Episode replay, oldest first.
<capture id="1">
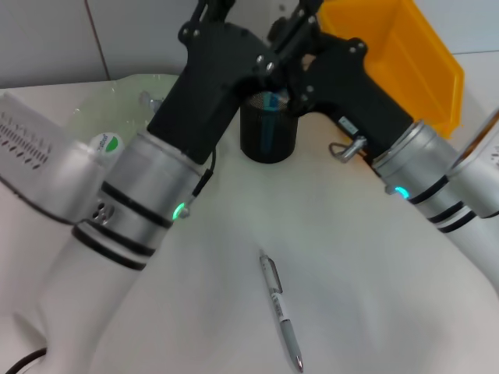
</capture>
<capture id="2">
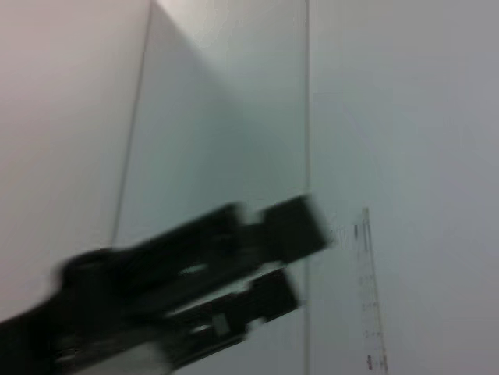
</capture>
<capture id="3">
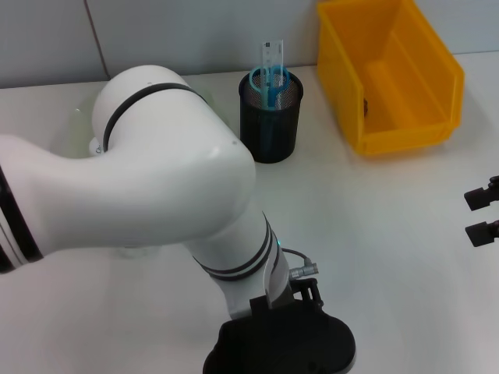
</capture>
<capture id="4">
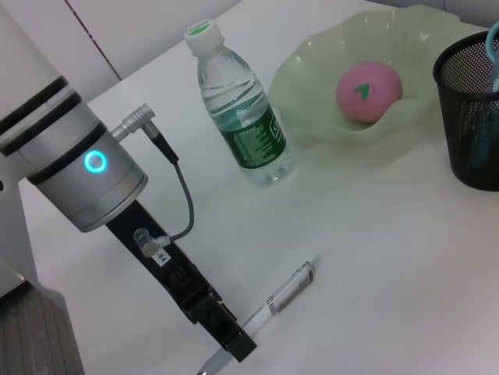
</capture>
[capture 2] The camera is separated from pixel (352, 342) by 497 millimeters.
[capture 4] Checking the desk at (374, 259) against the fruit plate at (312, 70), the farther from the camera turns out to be the fruit plate.
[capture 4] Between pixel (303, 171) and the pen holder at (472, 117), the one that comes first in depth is the pen holder at (472, 117).
